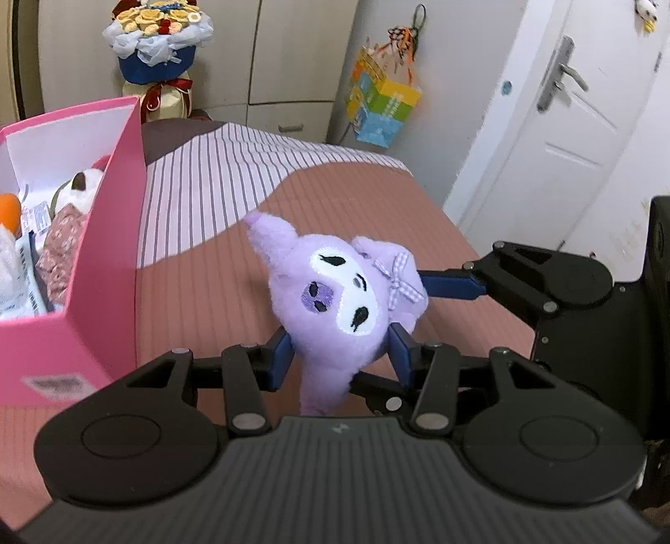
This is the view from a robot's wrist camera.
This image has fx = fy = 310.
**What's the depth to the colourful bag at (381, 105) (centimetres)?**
71.7 cm

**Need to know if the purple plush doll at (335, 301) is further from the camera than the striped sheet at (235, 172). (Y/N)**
N

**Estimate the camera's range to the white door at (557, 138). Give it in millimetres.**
697 mm

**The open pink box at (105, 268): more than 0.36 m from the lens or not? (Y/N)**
N

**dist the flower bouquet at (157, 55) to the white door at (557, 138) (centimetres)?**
104.3 cm

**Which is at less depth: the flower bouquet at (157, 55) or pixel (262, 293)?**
Pixel (262, 293)

